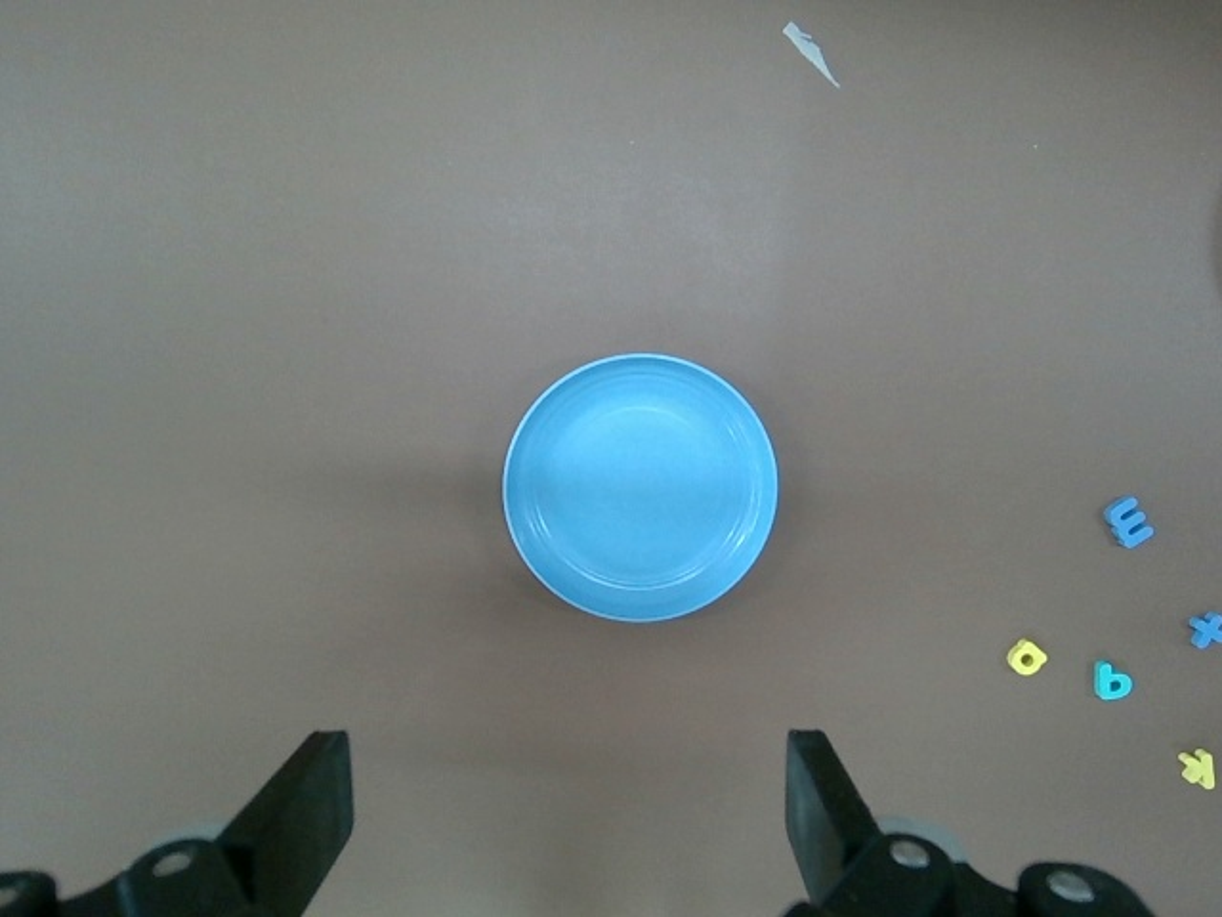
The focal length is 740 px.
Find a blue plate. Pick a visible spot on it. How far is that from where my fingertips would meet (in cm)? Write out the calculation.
Where the fingertips would meet: pixel (570, 746), depth ≈ 16.4 cm
Blue plate: pixel (638, 463), depth ≈ 54.8 cm
Forward = object depth - fingertip depth = 54.8 - 16.4 = 38.4 cm
Right of the fingertips ≈ 2.6 cm
Down from the fingertips ≈ -6.5 cm
Total distance = √(forward² + right² + down²) = √(38.4² + 2.6² + (-6.5)²) = 39.0 cm
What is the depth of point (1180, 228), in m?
0.53
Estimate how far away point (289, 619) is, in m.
0.57
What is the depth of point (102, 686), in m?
0.58
